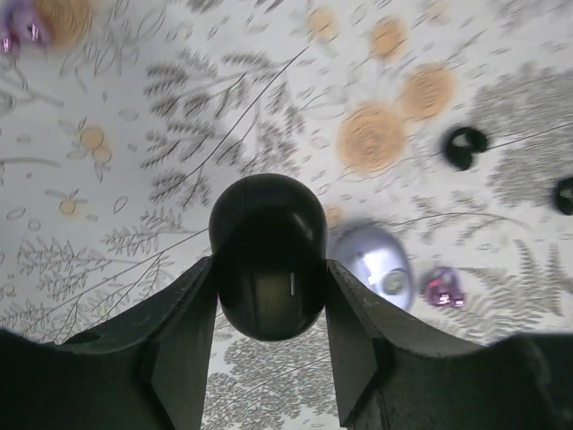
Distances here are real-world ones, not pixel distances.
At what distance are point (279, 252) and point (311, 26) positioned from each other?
0.466 feet

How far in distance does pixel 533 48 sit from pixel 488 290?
0.155 m

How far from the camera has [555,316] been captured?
28.4cm

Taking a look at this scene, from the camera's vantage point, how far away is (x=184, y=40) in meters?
0.200

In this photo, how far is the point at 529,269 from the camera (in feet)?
0.882

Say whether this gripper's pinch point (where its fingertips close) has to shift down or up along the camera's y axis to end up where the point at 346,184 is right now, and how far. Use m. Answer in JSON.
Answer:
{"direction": "up", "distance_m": 0.038}

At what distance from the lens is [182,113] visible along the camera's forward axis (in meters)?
0.210

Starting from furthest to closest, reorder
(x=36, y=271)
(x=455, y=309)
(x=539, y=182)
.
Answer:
(x=455, y=309) → (x=539, y=182) → (x=36, y=271)

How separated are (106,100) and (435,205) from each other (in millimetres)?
203

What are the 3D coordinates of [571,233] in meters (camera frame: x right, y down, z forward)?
(0.194, 0.013, 0.265)

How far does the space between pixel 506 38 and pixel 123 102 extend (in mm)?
218

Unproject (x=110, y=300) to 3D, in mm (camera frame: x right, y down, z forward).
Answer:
(-110, 53, 235)

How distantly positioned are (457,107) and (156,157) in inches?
6.98

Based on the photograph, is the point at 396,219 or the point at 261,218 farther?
the point at 396,219

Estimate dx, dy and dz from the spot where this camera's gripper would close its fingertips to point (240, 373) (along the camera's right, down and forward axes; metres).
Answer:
(-0.026, 0.089, 0.114)

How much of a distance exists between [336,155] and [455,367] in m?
0.191

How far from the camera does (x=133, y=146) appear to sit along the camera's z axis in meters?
0.212

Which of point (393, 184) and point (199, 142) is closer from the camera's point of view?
point (199, 142)

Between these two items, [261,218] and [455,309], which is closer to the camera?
[261,218]

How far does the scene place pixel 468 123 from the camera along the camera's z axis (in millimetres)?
233

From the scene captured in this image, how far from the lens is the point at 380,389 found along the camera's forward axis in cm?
7.0

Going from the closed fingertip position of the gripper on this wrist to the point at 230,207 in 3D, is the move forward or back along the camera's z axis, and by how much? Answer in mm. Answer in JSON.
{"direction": "back", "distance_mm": 30}

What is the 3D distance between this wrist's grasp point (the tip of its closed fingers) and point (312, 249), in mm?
29

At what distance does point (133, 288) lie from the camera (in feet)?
0.772

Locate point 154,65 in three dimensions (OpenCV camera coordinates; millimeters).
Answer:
(-70, -79, 202)

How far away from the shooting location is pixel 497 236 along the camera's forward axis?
25.8cm

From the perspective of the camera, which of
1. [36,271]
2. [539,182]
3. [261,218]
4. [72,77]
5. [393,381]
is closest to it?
[393,381]
